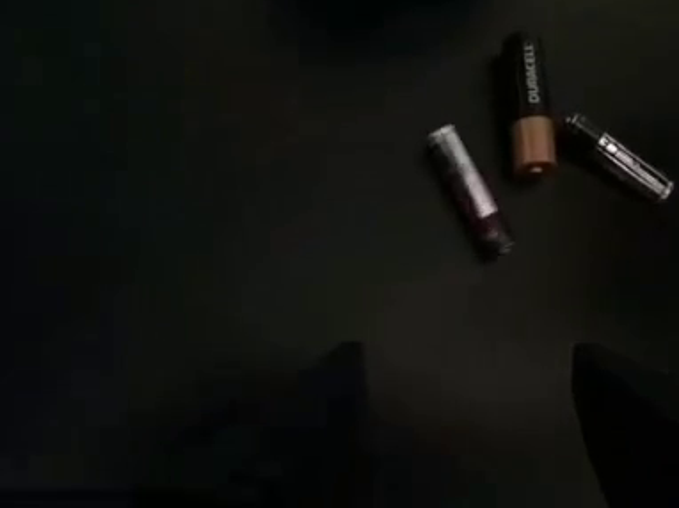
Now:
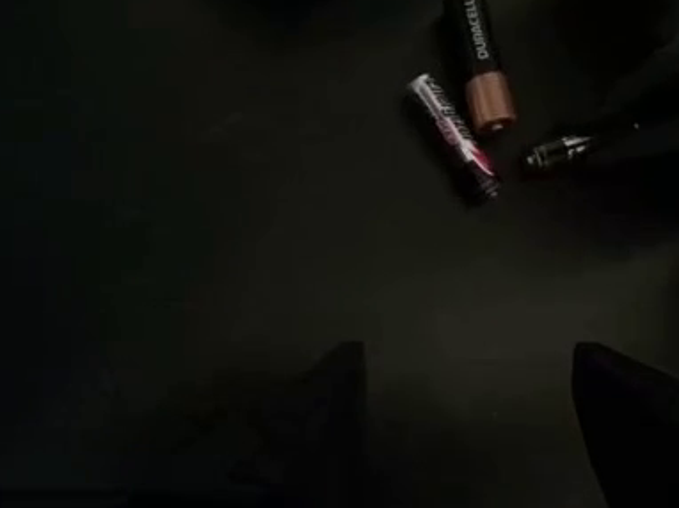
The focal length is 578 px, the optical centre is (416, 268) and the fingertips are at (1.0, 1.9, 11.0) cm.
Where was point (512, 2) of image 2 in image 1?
[567, 53]
